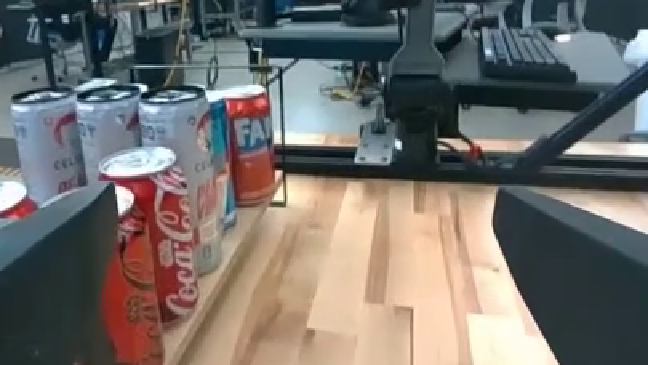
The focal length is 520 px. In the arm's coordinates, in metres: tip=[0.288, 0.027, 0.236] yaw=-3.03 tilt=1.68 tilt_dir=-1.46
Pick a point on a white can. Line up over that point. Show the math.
White can: at (108, 104)
Going straight down, the gripper lands: below the image
Error right in the image ≈ -0.137 m
Error up in the image ≈ 0.304 m
Image right, in the arm's axes = (cos(yaw), sin(yaw)) = (cos(-3.03), sin(-3.03)) = (-0.994, -0.111)
Image up, in the arm's axes = (-sin(yaw), cos(yaw)) = (0.111, -0.994)
Move = error right * image right + error up * image up = -0.137 * (-0.994, -0.111) + 0.304 * (0.111, -0.994) = (0.170, -0.287) m
Goal = tip + move = (0.288, 0.027) + (0.170, -0.287) = (0.458, -0.260) m
Length of the move = sqrt(0.170^2 + (-0.287)^2) = 0.334 m
Lined up already (within 0.02 m)? 0.334 >= 0.02, so no
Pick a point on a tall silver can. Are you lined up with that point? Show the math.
Tall silver can: at (172, 108)
Going straight down, the gripper lands: below the image
Error right in the image ≈ -0.082 m
Error up in the image ≈ 0.288 m
Image right, in the arm's axes = (cos(yaw), sin(yaw)) = (cos(-3.03), sin(-3.03)) = (-0.994, -0.111)
Image up, in the arm's axes = (-sin(yaw), cos(yaw)) = (0.111, -0.994)
Move = error right * image right + error up * image up = -0.082 * (-0.994, -0.111) + 0.288 * (0.111, -0.994) = (0.113, -0.277) m
Goal = tip + move = (0.288, 0.027) + (0.113, -0.277) = (0.401, -0.250) m
Length of the move = sqrt(0.113^2 + (-0.277)^2) = 0.299 m
Lined up (within 0.02 m)? 0.299 >= 0.02, so no
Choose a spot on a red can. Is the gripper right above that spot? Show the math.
Red can: at (140, 168)
Going straight down, the gripper lands: below the image
Error right in the image ≈ -0.098 m
Error up in the image ≈ 0.237 m
Image right, in the arm's axes = (cos(yaw), sin(yaw)) = (cos(-3.03), sin(-3.03)) = (-0.994, -0.111)
Image up, in the arm's axes = (-sin(yaw), cos(yaw)) = (0.111, -0.994)
Move = error right * image right + error up * image up = -0.098 * (-0.994, -0.111) + 0.237 * (0.111, -0.994) = (0.124, -0.225) m
Goal = tip + move = (0.288, 0.027) + (0.124, -0.225) = (0.412, -0.198) m
Length of the move = sqrt(0.124^2 + (-0.225)^2) = 0.257 m
Lined up (within 0.02 m)? 0.257 >= 0.02, so no
